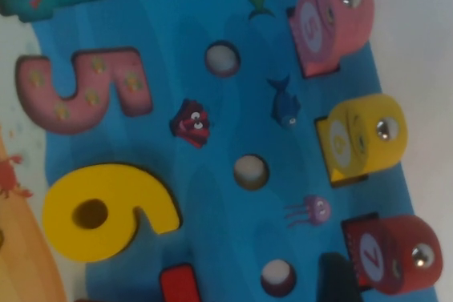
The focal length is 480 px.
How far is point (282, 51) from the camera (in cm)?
17.0
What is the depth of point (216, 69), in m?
0.167
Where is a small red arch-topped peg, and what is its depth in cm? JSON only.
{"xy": [394, 255], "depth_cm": 14.5}
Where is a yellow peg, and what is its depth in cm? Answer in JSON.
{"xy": [362, 142], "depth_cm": 14.2}
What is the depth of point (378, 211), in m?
0.172
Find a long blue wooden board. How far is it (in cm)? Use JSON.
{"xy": [224, 116], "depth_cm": 16.6}
